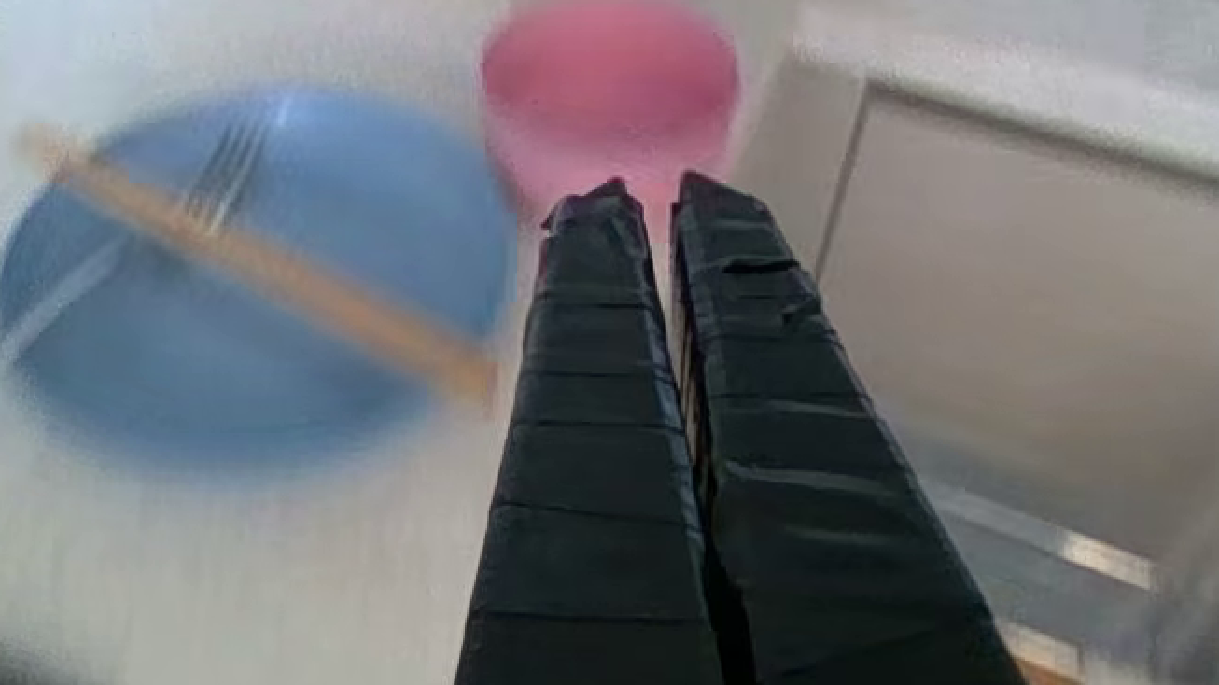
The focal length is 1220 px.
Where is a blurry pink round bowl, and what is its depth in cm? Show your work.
Pixel: (607, 83)
Edges: (480, 88), (732, 128)
Apparent span = √((732 - 480)² + (128 - 88)²) = 255 px
Real span ≈ 11.0 cm
Distance = focal length · real span / apparent span = 1220 · 11.0 / 255 = 52.6 cm
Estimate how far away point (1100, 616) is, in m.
0.94
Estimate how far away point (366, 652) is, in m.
0.39
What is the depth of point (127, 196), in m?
0.49
